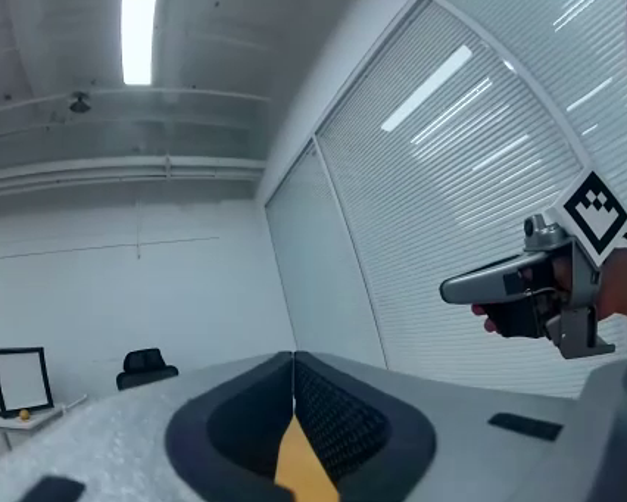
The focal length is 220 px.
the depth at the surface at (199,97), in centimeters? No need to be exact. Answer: Roughly 202 cm
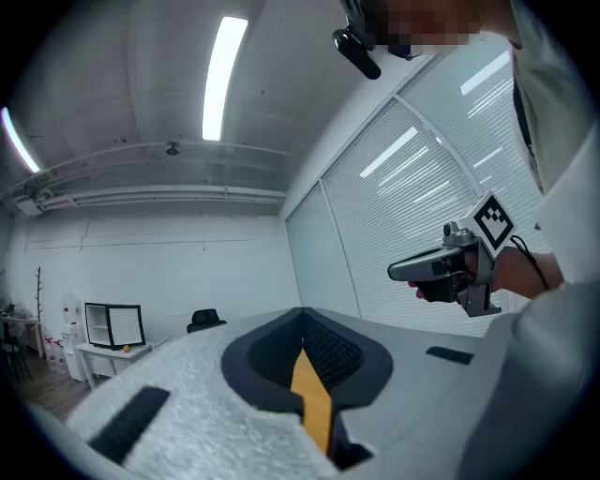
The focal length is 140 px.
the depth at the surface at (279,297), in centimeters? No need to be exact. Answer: Roughly 217 cm
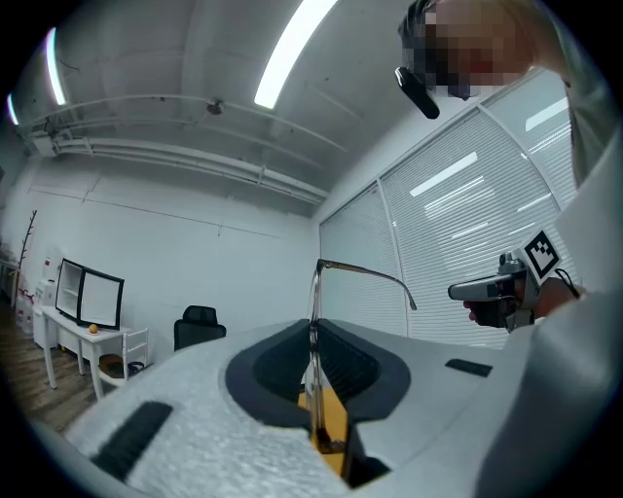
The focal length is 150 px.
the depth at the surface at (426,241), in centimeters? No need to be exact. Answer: Roughly 86 cm
